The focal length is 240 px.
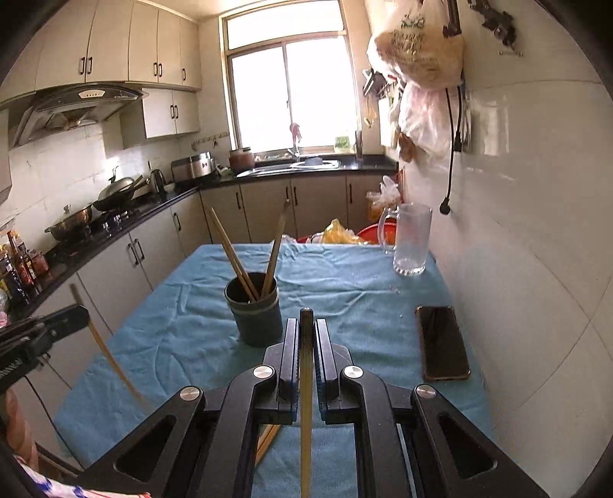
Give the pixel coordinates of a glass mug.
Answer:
(412, 241)

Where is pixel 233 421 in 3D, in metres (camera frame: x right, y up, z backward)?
(-0.020, -0.045, -0.054)

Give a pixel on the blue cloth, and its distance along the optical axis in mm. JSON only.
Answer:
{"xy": [183, 330], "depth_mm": 410}

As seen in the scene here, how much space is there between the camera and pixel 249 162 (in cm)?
184.5

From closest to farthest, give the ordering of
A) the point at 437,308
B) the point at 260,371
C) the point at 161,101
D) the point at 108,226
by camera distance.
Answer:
the point at 260,371
the point at 437,308
the point at 108,226
the point at 161,101

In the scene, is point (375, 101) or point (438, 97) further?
point (375, 101)

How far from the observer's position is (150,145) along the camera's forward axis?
1.585 m

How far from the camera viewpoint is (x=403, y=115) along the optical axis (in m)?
0.565

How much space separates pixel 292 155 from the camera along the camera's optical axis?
5.693ft

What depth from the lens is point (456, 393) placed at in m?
0.242

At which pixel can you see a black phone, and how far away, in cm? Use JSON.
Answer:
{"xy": [442, 343], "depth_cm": 31.9}

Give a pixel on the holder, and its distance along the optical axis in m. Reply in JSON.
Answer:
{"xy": [255, 314], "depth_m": 0.329}

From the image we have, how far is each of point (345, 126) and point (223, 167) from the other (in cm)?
116.1

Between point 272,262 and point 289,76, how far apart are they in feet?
6.843

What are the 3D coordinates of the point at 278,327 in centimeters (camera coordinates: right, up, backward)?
(-3.9, -10.2, -37.3)

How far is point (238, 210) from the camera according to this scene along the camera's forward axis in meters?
1.667

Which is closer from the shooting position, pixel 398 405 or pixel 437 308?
pixel 398 405

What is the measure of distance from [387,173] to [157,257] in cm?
152.0

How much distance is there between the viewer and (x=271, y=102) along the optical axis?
5.793ft

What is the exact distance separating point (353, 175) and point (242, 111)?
1.334 metres

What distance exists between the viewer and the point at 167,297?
50.3 centimetres
